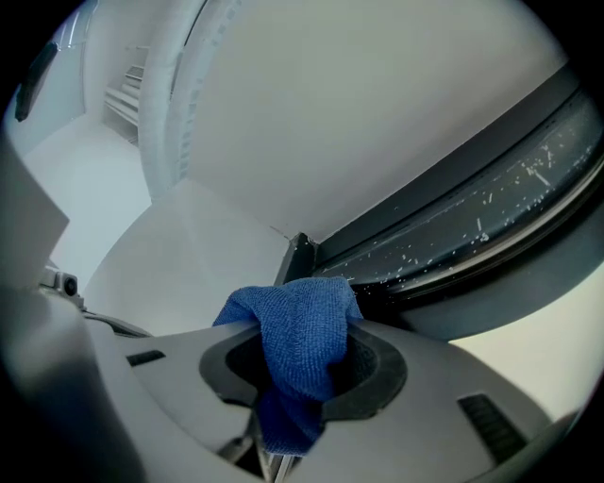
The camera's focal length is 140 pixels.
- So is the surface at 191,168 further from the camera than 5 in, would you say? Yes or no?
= yes
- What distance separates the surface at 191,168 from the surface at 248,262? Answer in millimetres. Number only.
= 193
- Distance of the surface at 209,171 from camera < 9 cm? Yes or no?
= no
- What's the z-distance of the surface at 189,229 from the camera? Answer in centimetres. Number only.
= 19.0
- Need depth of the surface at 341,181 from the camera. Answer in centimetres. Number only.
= 17.6
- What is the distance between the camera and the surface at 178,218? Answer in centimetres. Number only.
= 18.6
